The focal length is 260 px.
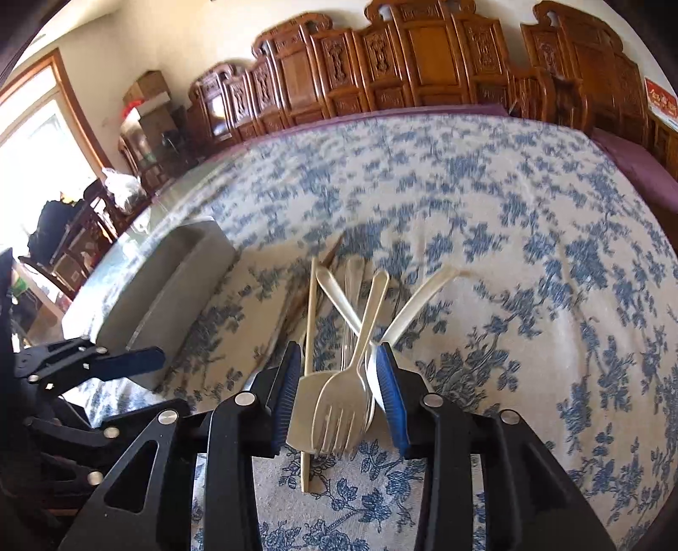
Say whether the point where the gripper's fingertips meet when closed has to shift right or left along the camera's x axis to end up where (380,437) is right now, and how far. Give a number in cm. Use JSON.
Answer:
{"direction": "right", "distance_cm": 2.5}

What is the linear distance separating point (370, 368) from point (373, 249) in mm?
123

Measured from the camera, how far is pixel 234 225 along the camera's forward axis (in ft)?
1.220

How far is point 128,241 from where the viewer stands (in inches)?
23.84

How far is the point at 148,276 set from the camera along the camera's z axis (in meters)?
0.296

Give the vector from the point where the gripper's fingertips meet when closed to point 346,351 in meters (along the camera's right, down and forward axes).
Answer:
(0.005, 0.010, 0.054)

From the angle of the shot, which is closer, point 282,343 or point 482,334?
point 482,334

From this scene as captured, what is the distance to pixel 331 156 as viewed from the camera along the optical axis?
44.3 cm

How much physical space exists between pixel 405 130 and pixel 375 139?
7.0 centimetres

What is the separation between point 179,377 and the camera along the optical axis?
8.30 inches

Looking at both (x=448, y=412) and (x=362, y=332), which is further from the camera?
(x=362, y=332)

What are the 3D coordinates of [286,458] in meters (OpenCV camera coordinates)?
(-0.033, 0.113, 0.141)

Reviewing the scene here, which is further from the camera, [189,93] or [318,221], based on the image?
[189,93]

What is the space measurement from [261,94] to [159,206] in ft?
3.354

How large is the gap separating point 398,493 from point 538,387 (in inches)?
4.22

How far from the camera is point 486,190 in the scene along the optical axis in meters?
0.257

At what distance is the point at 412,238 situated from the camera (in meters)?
0.239

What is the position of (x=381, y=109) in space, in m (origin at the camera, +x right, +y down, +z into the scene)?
(0.211, -0.849, 1.032)

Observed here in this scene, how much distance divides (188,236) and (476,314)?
1.209 ft

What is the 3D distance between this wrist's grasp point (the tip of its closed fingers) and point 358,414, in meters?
0.039

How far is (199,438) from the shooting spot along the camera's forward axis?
6.4 cm

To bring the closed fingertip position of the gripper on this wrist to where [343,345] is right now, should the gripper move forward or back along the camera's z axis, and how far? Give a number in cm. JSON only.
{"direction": "forward", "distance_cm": 5.8}

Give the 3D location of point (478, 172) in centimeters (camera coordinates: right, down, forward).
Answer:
(18.5, -15.0, 28.4)

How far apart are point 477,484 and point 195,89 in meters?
2.264

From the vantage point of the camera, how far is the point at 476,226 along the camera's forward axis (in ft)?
0.739

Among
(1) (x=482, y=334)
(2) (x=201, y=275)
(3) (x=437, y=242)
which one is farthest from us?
(2) (x=201, y=275)

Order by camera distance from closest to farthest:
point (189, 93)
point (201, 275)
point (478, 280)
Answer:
point (478, 280)
point (201, 275)
point (189, 93)
